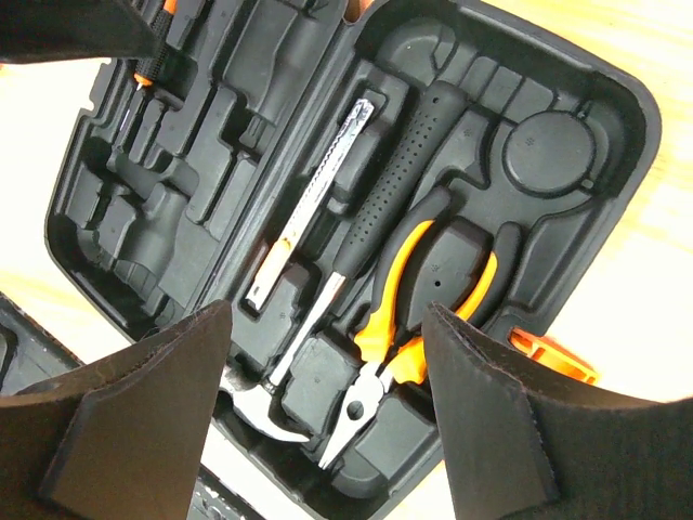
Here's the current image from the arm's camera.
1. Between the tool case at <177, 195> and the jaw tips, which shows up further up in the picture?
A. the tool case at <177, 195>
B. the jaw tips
A
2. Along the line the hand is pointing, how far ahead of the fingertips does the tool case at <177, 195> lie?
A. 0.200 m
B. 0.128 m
B
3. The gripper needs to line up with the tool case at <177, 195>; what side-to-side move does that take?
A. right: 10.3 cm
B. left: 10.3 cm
B
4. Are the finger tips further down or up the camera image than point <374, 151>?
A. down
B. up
A
